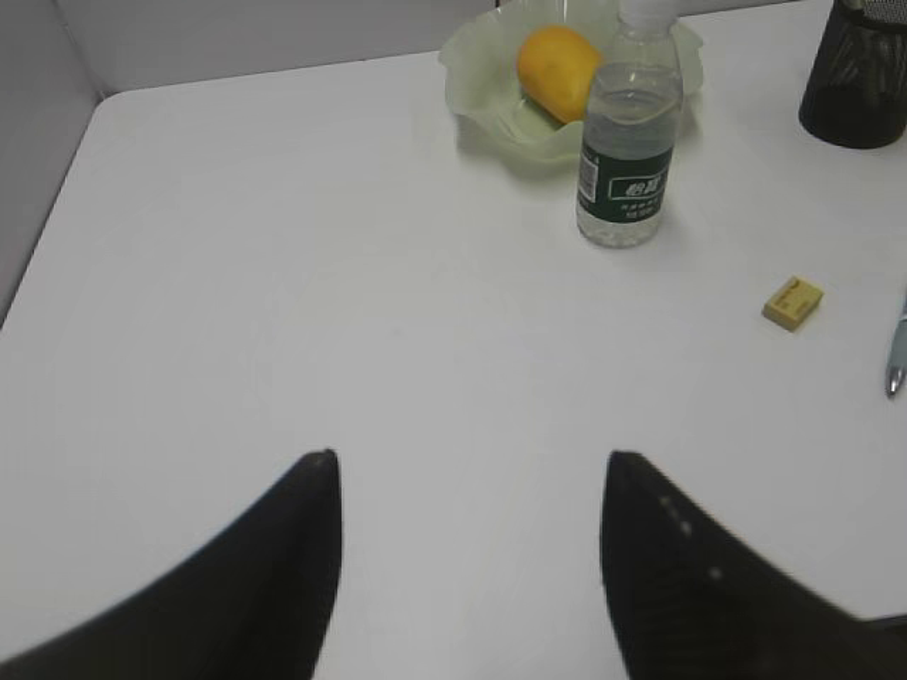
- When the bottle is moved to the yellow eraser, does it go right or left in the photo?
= right
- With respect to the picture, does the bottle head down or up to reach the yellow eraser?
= down
